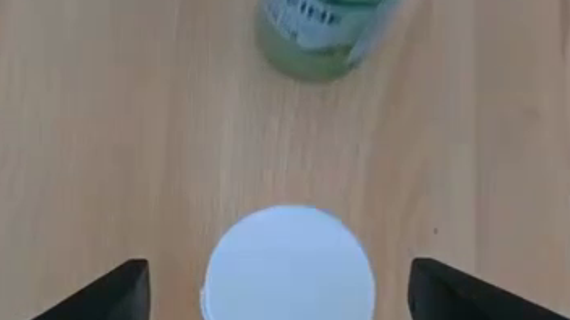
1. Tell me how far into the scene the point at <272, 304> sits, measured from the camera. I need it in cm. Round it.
By my estimate, the point at <272, 304> is 14 cm from the camera.
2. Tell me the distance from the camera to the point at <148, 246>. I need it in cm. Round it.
The point at <148, 246> has a depth from the camera of 23 cm.
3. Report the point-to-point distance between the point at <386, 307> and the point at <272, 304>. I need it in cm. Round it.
The vector from the point at <386, 307> to the point at <272, 304> has a length of 12 cm.
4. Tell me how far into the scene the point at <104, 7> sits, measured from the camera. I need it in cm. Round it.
The point at <104, 7> lies at roughly 26 cm from the camera.
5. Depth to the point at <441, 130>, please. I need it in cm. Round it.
The z-distance from the camera to the point at <441, 130> is 28 cm.
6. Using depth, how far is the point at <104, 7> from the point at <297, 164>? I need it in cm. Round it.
Taking depth into account, the point at <104, 7> and the point at <297, 164> are 12 cm apart.
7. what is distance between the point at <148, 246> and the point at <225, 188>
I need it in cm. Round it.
The distance of the point at <148, 246> from the point at <225, 188> is about 4 cm.
